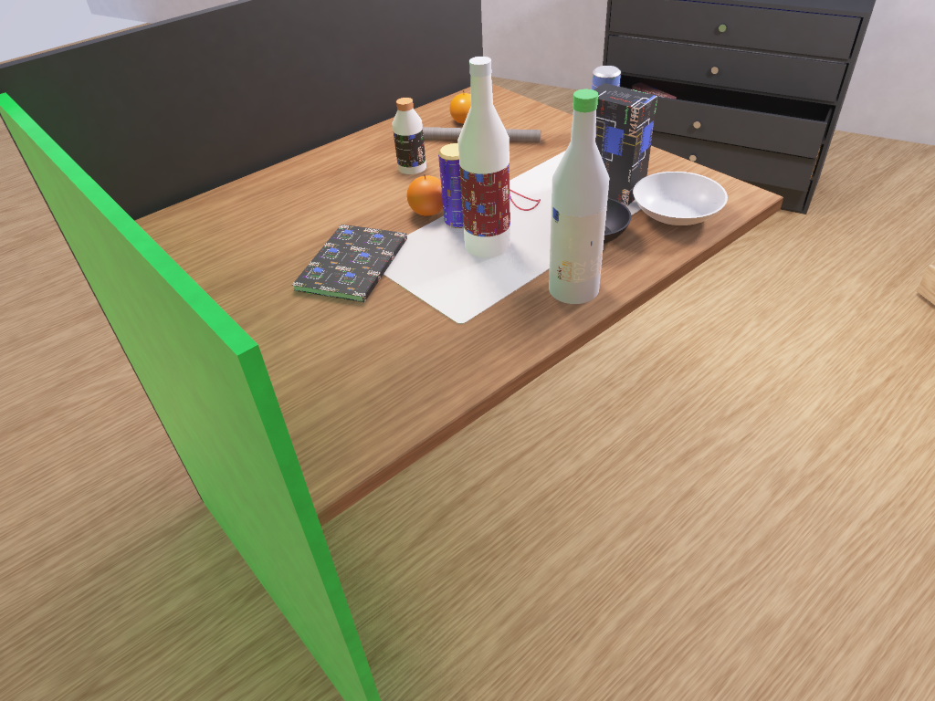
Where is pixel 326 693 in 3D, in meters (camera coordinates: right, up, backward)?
(-0.284, -0.691, -1.407)

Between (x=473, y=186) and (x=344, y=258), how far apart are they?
0.244m

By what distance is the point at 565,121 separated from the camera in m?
1.490

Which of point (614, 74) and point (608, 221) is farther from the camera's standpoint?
point (614, 74)

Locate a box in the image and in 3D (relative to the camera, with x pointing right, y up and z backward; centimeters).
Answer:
[625, 137], at (26.0, 35.2, -115.2)

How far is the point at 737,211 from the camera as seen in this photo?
1.197 metres

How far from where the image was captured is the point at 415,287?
3.552 ft

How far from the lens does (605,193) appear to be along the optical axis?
0.929 m

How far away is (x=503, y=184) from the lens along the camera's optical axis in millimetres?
1056

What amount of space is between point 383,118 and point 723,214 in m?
0.778

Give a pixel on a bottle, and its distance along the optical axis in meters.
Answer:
(484,169), 1.026 meters

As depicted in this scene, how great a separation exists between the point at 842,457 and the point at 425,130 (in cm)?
130.8

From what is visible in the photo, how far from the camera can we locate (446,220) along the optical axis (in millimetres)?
1200

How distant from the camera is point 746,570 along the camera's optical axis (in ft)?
5.099

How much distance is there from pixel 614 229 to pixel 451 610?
0.895 metres

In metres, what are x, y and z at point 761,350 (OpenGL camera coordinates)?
(0.871, -0.001, -2.069)

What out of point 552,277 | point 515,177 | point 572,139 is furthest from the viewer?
point 515,177

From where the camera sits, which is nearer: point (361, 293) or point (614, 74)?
point (361, 293)

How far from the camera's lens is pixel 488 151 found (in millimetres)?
1008
